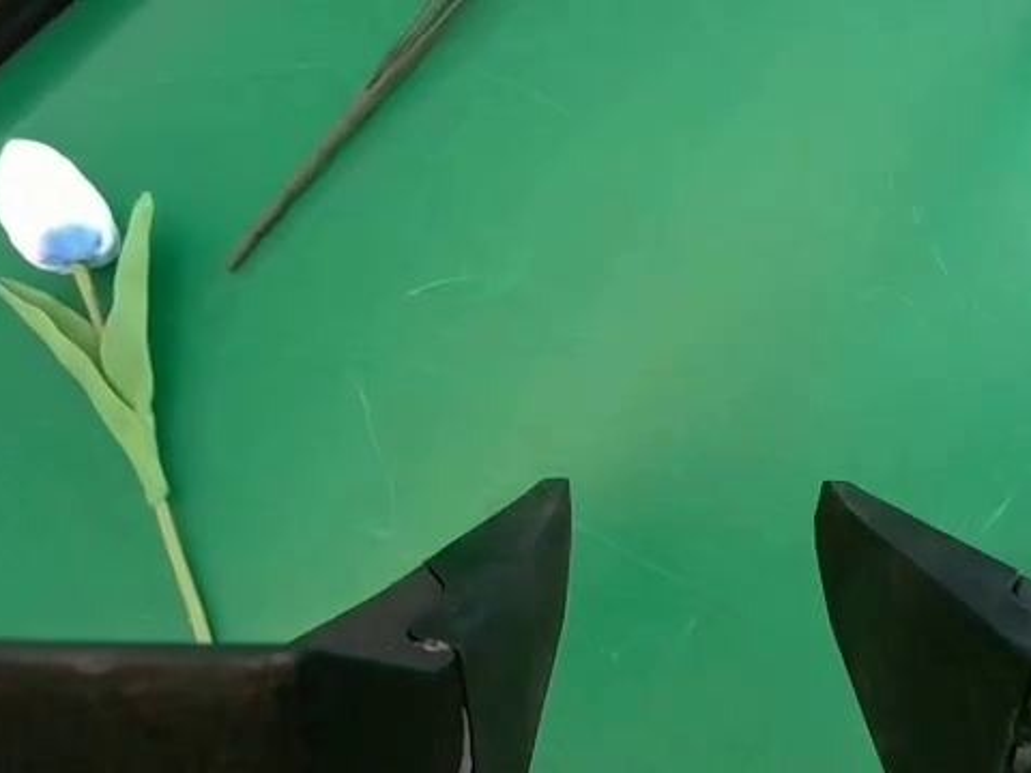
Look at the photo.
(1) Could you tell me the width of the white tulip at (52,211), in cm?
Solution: 3.4
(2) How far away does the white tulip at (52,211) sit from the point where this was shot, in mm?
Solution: 253
